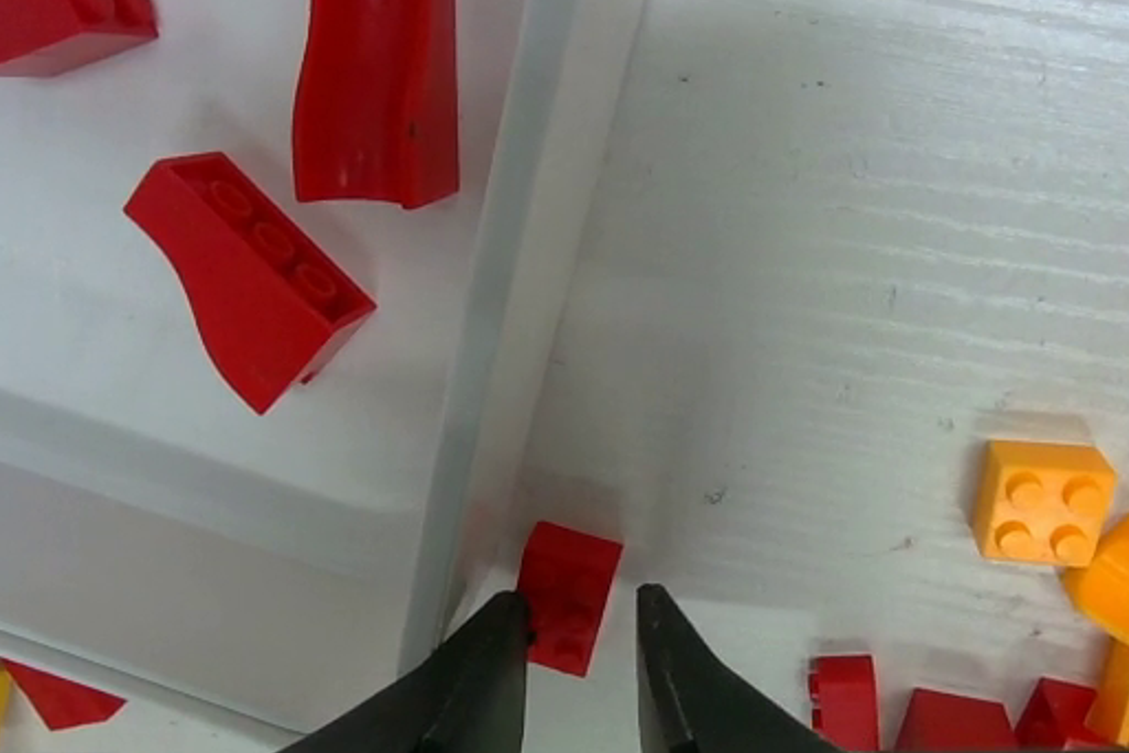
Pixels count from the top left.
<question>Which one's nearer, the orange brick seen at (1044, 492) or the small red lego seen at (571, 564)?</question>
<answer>orange brick</answer>
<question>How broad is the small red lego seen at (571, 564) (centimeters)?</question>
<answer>1.5</answer>
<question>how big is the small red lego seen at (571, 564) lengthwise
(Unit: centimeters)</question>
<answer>2.4</answer>
